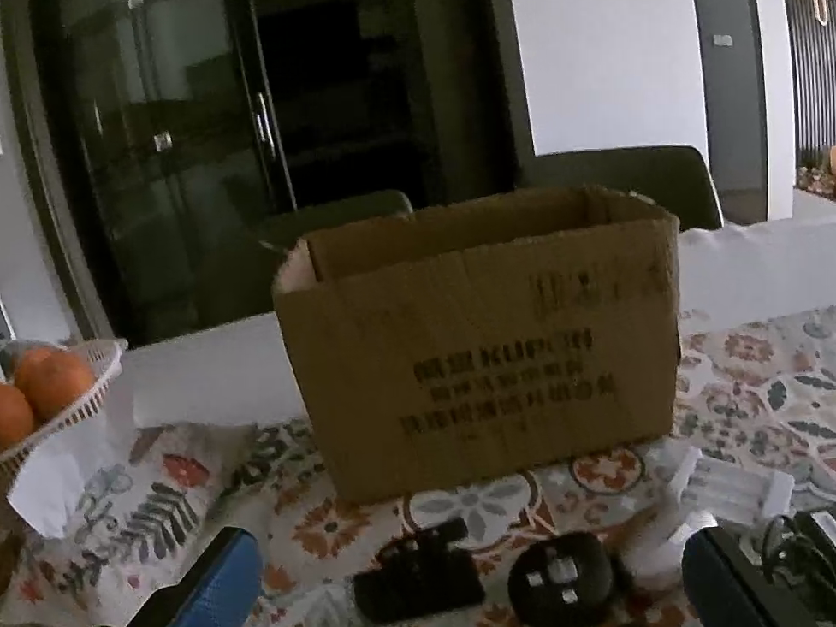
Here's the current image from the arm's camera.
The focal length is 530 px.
The z-distance from the camera to the brown cardboard box near x=489, y=337 is 283 mm.
The brown cardboard box near x=489, y=337 is approximately 221 mm in width.
